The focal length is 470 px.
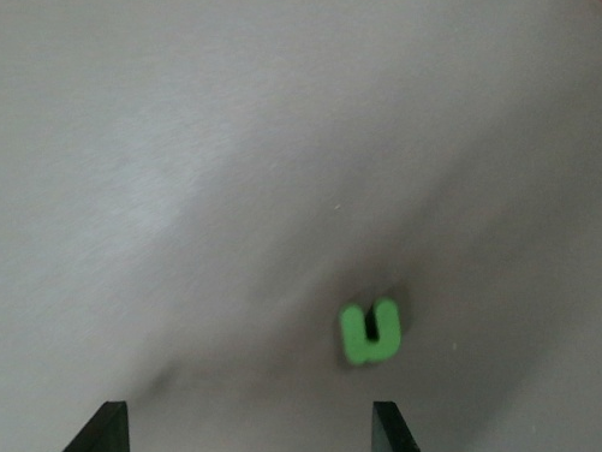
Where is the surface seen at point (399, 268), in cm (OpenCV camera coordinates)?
(4.2, 1.8, 19.9)

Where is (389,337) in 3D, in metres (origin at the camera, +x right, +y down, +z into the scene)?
(0.037, 0.046, 0.193)

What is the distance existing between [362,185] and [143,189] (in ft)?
0.295

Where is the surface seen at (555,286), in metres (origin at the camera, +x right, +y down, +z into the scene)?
(0.111, 0.027, 0.206)

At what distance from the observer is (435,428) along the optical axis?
204 millimetres

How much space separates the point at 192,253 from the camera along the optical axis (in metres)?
0.190

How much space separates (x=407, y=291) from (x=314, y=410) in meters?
0.065

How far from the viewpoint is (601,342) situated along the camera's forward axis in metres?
0.209

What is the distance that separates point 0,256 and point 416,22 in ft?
0.642

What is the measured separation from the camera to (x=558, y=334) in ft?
0.680

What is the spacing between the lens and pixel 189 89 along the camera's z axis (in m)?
0.188

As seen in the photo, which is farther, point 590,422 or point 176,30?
point 590,422

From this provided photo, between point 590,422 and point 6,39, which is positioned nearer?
point 6,39

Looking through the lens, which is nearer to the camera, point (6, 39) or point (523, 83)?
point (6, 39)

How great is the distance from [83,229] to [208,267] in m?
0.053

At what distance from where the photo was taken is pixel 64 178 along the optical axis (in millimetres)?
185

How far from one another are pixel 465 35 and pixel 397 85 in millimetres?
36

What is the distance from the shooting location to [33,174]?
18.3cm

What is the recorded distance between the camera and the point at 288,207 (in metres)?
0.194

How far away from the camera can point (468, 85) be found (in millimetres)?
199

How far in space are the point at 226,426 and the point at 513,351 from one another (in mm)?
129
